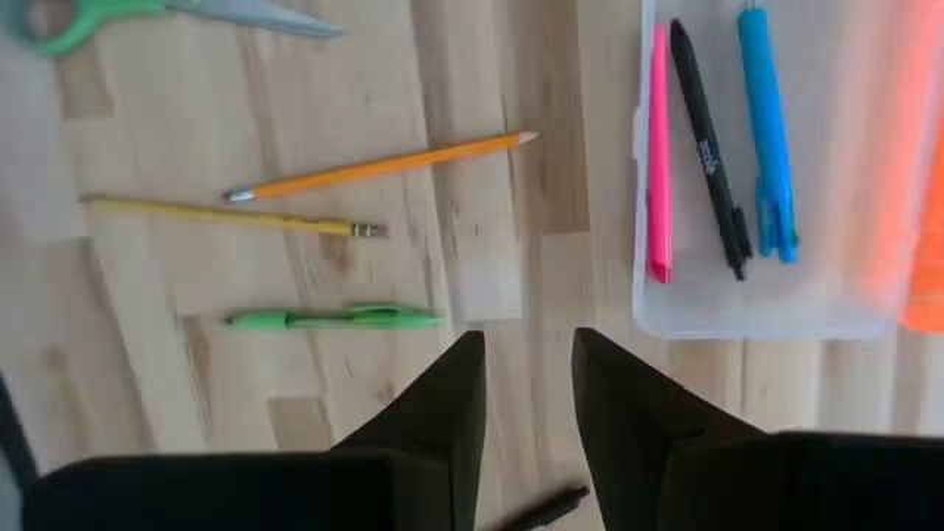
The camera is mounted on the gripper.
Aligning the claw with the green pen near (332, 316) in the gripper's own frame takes 10.5 cm left and 8.0 cm down.
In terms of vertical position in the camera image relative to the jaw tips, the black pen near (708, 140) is further up.
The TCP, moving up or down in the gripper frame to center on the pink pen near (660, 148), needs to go 2.4 cm up.
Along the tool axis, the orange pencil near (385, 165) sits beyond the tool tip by 18.2 cm.
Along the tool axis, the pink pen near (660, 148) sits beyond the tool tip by 17.7 cm.
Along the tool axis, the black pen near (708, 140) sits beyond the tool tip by 17.1 cm.
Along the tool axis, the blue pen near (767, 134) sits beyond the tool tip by 16.1 cm.
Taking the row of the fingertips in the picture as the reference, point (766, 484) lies below it.
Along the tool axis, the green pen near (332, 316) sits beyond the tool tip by 17.6 cm.
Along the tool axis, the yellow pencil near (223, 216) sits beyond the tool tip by 18.4 cm.
